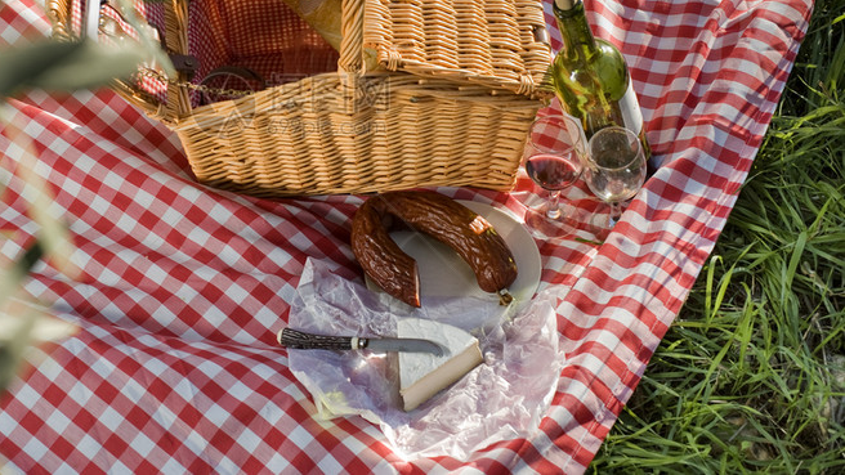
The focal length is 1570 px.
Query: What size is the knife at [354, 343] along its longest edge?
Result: Approximately 0.18 meters
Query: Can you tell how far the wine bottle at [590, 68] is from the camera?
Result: Approximately 1.76 meters
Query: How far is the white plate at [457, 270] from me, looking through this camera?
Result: Approximately 1.76 meters
